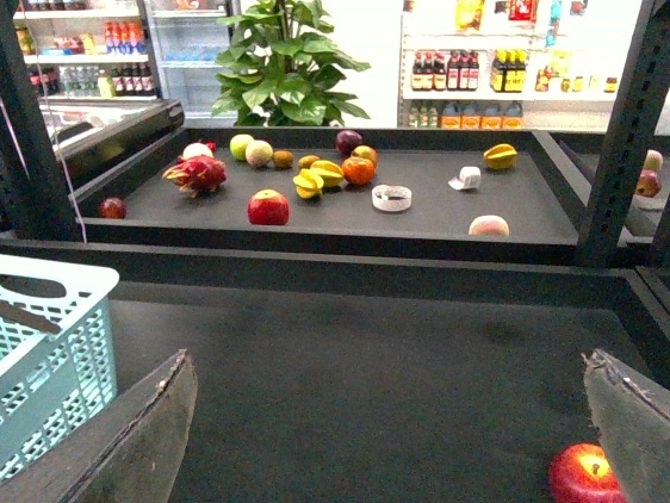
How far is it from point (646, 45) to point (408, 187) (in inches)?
26.43

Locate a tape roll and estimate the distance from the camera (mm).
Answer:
[391, 197], 1159 mm

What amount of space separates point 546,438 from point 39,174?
94.5cm

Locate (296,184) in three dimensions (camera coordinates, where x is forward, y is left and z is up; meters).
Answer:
(1.210, 0.098, 0.171)

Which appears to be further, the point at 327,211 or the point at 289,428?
the point at 327,211

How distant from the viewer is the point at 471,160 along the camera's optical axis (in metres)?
1.416

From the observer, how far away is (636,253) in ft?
2.735

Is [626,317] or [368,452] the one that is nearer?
[368,452]

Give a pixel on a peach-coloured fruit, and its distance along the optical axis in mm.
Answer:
(490, 227), 959 mm

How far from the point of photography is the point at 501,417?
1.990 ft

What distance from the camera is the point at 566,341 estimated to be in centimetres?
72.2

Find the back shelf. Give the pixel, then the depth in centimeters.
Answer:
(532, 207), 112.6 centimeters

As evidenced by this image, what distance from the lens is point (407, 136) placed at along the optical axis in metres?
1.498

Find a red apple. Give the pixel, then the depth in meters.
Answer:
(591, 485), 0.460 meters

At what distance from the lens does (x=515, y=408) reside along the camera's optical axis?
61.9cm

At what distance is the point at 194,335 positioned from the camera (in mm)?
763

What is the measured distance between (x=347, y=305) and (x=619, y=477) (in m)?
0.734

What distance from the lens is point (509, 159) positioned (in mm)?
1323

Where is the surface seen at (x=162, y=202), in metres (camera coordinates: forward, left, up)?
(1.210, 0.437, 0.126)

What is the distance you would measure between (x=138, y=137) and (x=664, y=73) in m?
1.242

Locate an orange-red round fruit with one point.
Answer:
(359, 172)

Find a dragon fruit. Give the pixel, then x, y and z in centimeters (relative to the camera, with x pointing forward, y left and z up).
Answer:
[199,177], at (120.3, 34.1, 18.8)

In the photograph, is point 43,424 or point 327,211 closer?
point 43,424
